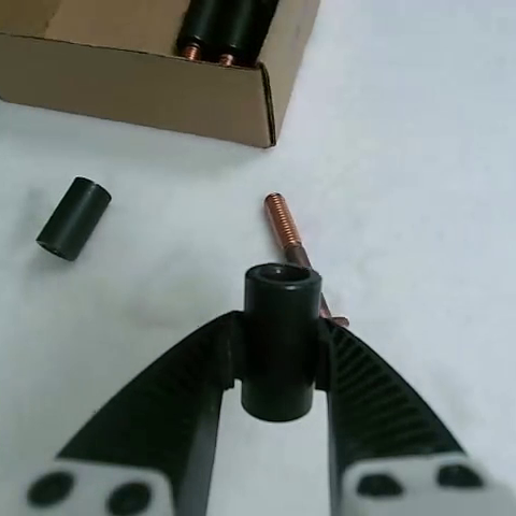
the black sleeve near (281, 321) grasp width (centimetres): 2.0
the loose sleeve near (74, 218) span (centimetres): 3.6
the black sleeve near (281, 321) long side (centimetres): 4.3
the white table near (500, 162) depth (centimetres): 22.9
